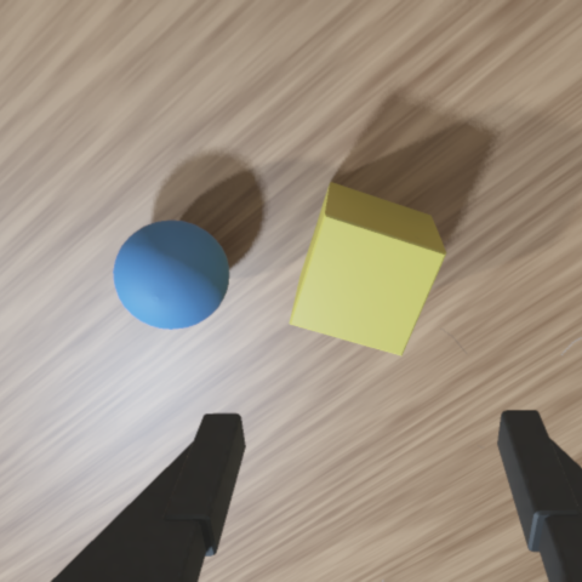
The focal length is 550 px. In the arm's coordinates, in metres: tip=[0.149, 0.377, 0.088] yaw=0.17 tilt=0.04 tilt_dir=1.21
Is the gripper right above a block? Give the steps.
Block: pixel (367, 270)
Going straight down, the gripper lands at: (365, 285)
Gap right in the picture ≈ 0.001 m
Gap up in the picture ≈ 0.006 m
Picture right, in the arm's axes = (cos(yaw), sin(yaw)) = (cos(0.17), sin(0.17)) = (0.986, 0.169)
Picture up, in the arm's axes = (-sin(yaw), cos(yaw)) = (-0.169, 0.986)
Move = gap right × picture right + gap up × picture up = 0.001 × (0.986, 0.169) + 0.006 × (-0.169, 0.986) = (0.000, 0.006) m
Goal = tip + move = (0.149, 0.377) + (0.000, 0.006) = (0.149, 0.383) m
Length of the move = √(0.000² + 0.006²) = 0.006 m
Lined up (within 0.02 m)? 0.006 < 0.02, so yes
